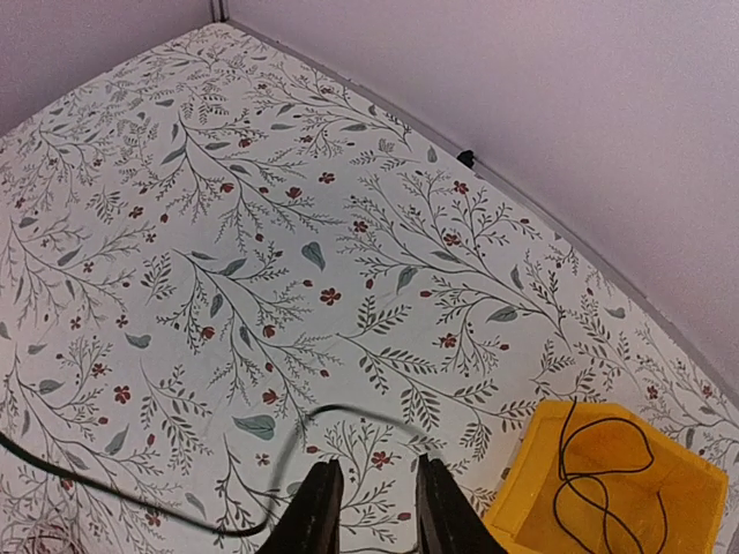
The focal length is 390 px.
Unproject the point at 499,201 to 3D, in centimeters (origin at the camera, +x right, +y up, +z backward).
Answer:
(14.1, 8.0, -41.4)

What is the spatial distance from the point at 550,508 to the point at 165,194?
0.47m

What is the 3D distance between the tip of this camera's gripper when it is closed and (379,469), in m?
0.20

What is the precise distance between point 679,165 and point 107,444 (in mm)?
551

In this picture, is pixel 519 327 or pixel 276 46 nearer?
pixel 519 327

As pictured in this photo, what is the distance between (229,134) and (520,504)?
47.8cm

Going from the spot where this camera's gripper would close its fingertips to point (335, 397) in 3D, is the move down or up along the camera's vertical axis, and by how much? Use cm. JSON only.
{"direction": "down", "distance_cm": 4.2}

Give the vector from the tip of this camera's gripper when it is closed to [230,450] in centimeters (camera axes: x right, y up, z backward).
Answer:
(-10.7, -8.0, -16.9)

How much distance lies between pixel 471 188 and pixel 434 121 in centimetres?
12.4

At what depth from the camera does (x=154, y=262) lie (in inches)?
13.36

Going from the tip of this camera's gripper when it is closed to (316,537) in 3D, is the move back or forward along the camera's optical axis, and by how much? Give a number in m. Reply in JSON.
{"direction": "back", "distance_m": 0.025}

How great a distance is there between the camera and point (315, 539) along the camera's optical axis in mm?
68

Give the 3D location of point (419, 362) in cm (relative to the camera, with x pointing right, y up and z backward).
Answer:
(3.9, -7.2, -31.2)

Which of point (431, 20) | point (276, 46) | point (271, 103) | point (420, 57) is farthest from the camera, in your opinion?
point (276, 46)

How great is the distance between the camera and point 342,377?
11.84 inches

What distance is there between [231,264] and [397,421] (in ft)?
0.66

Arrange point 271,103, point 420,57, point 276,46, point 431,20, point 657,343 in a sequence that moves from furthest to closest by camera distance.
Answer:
point 276,46 > point 271,103 > point 420,57 > point 431,20 > point 657,343

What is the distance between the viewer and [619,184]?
33.9 centimetres

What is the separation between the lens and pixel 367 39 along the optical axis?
1.545ft

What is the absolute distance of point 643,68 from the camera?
0.25 meters

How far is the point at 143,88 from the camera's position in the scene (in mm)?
496

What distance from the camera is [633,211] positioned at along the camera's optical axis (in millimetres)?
342

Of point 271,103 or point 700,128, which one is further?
point 271,103

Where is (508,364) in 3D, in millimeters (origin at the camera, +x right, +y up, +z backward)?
(118, -77, -317)

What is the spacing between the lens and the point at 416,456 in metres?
0.27

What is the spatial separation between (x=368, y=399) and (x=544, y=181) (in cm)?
30.9
